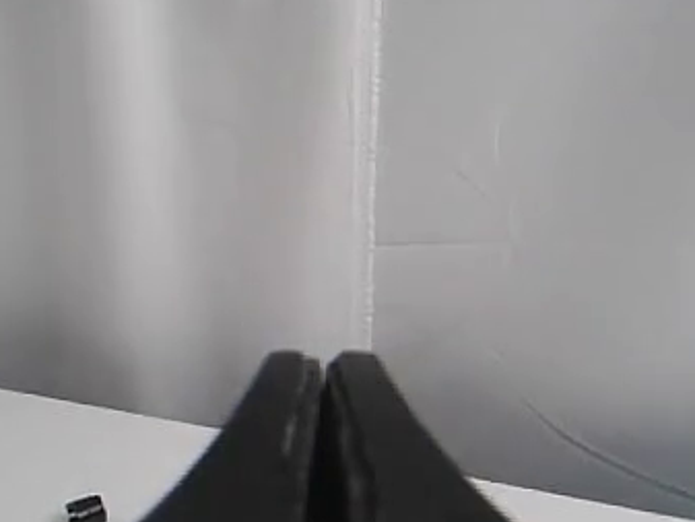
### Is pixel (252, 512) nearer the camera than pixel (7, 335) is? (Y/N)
Y

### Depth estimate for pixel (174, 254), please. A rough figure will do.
roughly 93 centimetres

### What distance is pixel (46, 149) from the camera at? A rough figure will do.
roughly 94 centimetres

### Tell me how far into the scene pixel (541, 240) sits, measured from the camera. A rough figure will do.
roughly 82 centimetres

